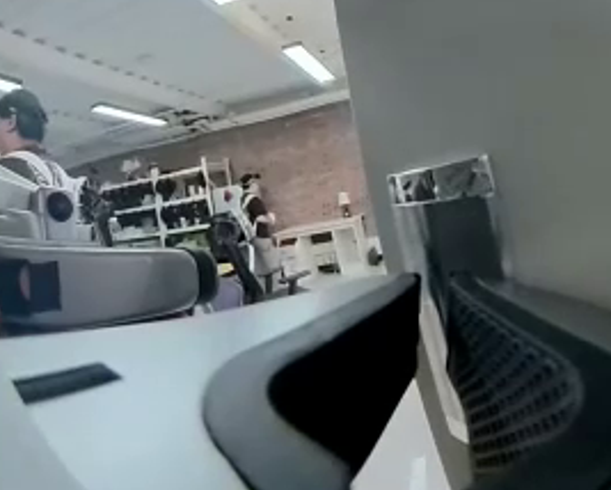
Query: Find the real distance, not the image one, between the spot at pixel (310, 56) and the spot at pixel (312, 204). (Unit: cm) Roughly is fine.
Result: ~242 cm
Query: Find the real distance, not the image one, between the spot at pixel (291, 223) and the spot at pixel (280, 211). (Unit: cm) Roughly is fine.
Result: ~24 cm
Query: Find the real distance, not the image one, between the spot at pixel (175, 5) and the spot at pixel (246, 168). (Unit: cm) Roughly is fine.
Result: ~307 cm
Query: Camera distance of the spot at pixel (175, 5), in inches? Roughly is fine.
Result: Approximately 99 in.
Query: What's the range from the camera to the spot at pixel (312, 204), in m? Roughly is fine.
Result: It's 5.27 m away.
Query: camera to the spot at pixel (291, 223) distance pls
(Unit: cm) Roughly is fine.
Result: I'd say 536 cm.
